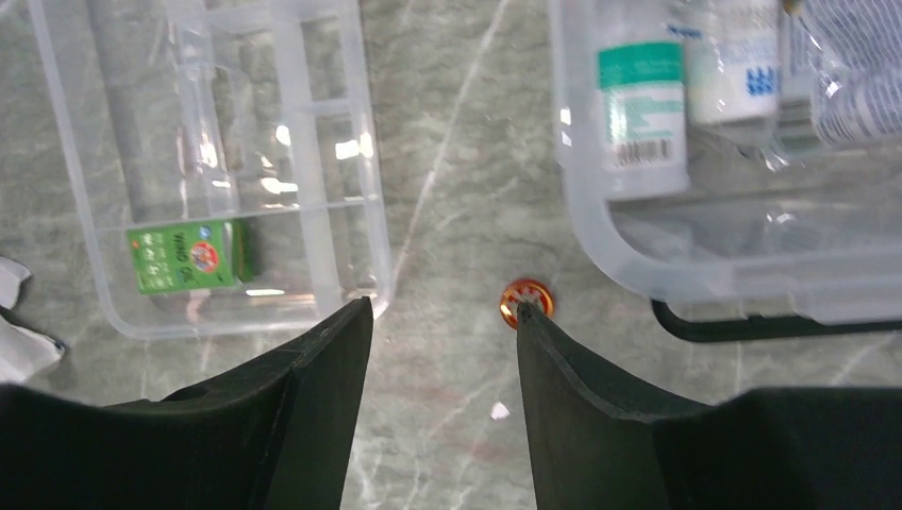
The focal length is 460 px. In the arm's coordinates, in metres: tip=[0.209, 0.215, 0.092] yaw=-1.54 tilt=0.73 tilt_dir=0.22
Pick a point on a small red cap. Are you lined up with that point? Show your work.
Small red cap: pixel (524, 291)
Spot straight below the gripper: (477, 264)
Gap right in the picture ≈ 0.024 m
Gap up in the picture ≈ -0.013 m
Picture right, in the arm's axes = (cos(yaw), sin(yaw)) = (cos(-1.54), sin(-1.54)) = (0.031, -1.000)
Picture up, in the arm's axes = (-sin(yaw), cos(yaw)) = (1.000, 0.031)
Move = gap right × picture right + gap up × picture up = 0.024 × (0.031, -1.000) + (-0.013) × (1.000, 0.031) = (-0.012, -0.024) m
New position = tip + move = (0.209, 0.215) + (-0.012, -0.024) = (0.197, 0.191) m
Distance to move = √((-0.012)² + (-0.024)²) = 0.027 m
Lined up (within 0.02 m)? 0.027 ≥ 0.02, so no
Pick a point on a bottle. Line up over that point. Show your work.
Bottle: pixel (640, 90)
Spot straight below the gripper: (477, 264)
Gap right in the picture ≈ 0.065 m
Gap up in the picture ≈ 0.073 m
Picture right, in the arm's axes = (cos(yaw), sin(yaw)) = (cos(-1.54), sin(-1.54)) = (0.031, -1.000)
Picture up, in the arm's axes = (-sin(yaw), cos(yaw)) = (1.000, 0.031)
Move = gap right × picture right + gap up × picture up = 0.065 × (0.031, -1.000) + 0.073 × (1.000, 0.031) = (0.075, -0.063) m
New position = tip + move = (0.209, 0.215) + (0.075, -0.063) = (0.284, 0.152) m
Distance to move = √(0.075² + (-0.063)²) = 0.098 m
Already lined up (within 0.02 m)? 0.098 ≥ 0.02, so no
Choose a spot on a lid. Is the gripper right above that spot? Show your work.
Lid: pixel (211, 92)
Spot straight below the gripper: (477, 264)
Gap right in the picture ≈ -0.137 m
Gap up in the picture ≈ 0.087 m
Picture right, in the arm's axes = (cos(yaw), sin(yaw)) = (cos(-1.54), sin(-1.54)) = (0.031, -1.000)
Picture up, in the arm's axes = (-sin(yaw), cos(yaw)) = (1.000, 0.031)
Move = gap right × picture right + gap up × picture up = -0.137 × (0.031, -1.000) + 0.087 × (1.000, 0.031) = (0.083, 0.140) m
New position = tip + move = (0.209, 0.215) + (0.083, 0.140) = (0.292, 0.355) m
Distance to move = √(0.083² + 0.140²) = 0.163 m
Lined up (within 0.02 m)? 0.163 ≥ 0.02, so no
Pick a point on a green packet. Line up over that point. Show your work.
Green packet: pixel (189, 255)
Spot straight below the gripper: (477, 264)
Gap right in the picture ≈ -0.140 m
Gap up in the picture ≈ 0.005 m
Picture right, in the arm's axes = (cos(yaw), sin(yaw)) = (cos(-1.54), sin(-1.54)) = (0.031, -1.000)
Picture up, in the arm's axes = (-sin(yaw), cos(yaw)) = (1.000, 0.031)
Move = gap right × picture right + gap up × picture up = -0.140 × (0.031, -1.000) + 0.005 × (1.000, 0.031) = (0.001, 0.140) m
New position = tip + move = (0.209, 0.215) + (0.001, 0.140) = (0.210, 0.355) m
Distance to move = √(0.001² + 0.140²) = 0.140 m
Already lined up (within 0.02 m)? 0.140 ≥ 0.02, so no
